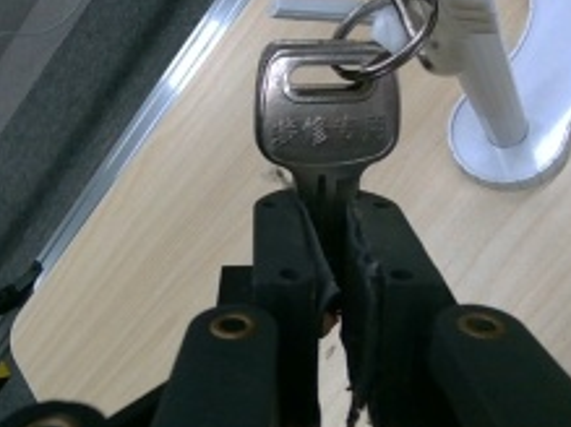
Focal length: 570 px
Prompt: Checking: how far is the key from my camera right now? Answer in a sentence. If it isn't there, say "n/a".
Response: It's about 110 mm away.

